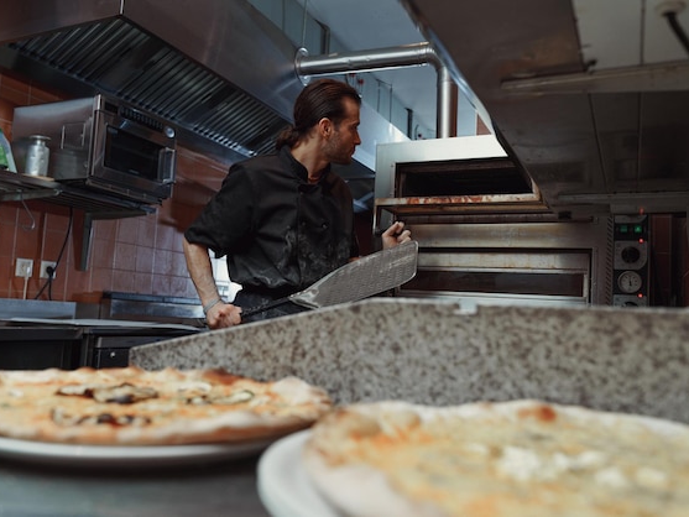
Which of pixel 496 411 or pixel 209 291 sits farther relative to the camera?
pixel 209 291

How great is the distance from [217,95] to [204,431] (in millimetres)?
3380

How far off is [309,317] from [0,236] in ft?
9.46

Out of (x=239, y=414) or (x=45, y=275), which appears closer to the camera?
(x=239, y=414)

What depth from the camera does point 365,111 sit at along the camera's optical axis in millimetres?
4750

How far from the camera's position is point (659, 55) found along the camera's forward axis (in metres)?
1.14

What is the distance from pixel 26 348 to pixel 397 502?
2.51 meters

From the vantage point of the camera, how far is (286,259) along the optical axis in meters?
2.39

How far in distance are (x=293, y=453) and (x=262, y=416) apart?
0.35 ft

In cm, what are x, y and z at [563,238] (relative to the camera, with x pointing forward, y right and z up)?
(285, 99, 9)

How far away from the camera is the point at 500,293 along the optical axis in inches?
116

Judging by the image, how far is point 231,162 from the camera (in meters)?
4.78

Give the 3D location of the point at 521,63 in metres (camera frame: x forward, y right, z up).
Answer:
(1.27, 0.36, 0.39)

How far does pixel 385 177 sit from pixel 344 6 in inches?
94.5

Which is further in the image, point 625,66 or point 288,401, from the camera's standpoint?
point 625,66

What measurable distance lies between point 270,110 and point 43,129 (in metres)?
1.35

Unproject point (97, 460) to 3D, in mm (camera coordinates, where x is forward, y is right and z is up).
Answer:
(551, -219, -179)

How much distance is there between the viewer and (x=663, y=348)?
70cm

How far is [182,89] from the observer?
3585 mm

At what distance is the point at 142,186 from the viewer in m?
3.40

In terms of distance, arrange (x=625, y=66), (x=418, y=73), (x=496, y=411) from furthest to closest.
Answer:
(x=418, y=73) → (x=625, y=66) → (x=496, y=411)

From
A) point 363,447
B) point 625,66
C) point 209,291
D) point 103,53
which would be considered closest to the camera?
point 363,447

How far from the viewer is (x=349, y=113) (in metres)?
2.59
